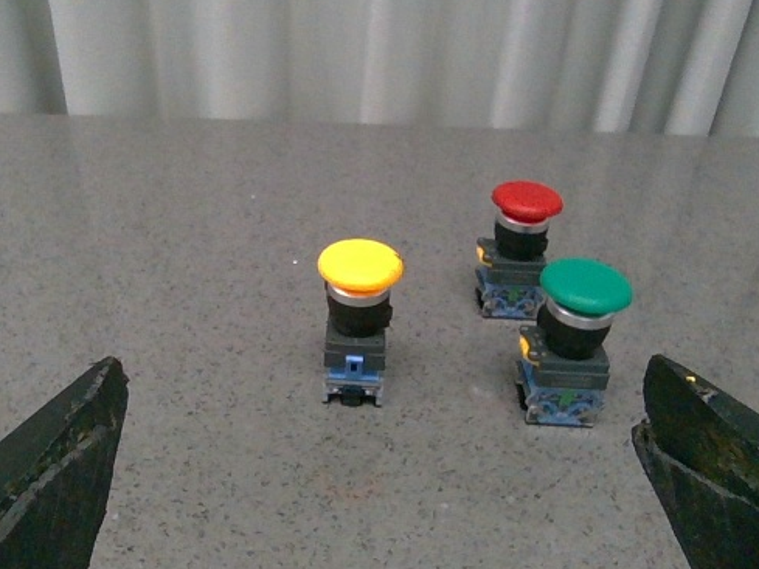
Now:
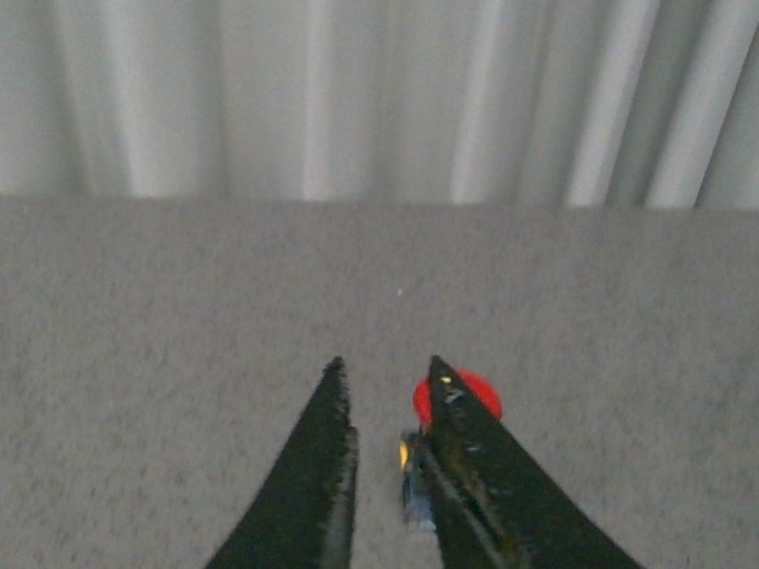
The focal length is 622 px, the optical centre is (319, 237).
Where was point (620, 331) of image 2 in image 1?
[645, 213]
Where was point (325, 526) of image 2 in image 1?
on the gripper
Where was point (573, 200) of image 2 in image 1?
[600, 128]
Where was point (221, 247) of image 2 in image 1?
[293, 152]
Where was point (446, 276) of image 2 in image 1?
[492, 175]
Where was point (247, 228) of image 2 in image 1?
[314, 141]
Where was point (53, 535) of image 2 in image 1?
[195, 317]
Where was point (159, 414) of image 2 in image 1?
[264, 252]
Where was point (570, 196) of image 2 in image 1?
[597, 124]
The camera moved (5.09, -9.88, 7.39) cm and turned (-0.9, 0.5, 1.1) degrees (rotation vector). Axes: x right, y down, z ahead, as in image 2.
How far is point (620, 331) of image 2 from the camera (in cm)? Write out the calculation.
In image 1: (645, 213)
Lens distortion: small
Without the rotation = (645, 213) rotated by (0.9, -0.5, -1.1) degrees = (638, 197)
Parallax in y = 197 - 331 = -134 px
Pixels from centre = 197 - 237 = -40 px
Depth = (focal length × move down - pixels from centre × move ahead) / parallax = (622 × (-9.88) - (-40) × 7.39) / (-134) = (-6145.36 - (-295.6)) / (-134) = -5849.76 / (-134) = 43.7 cm
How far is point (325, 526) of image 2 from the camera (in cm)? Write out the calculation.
In image 1: it moves with the camera, so can't triangulate
Estimated depth ≈ 6.4 cm
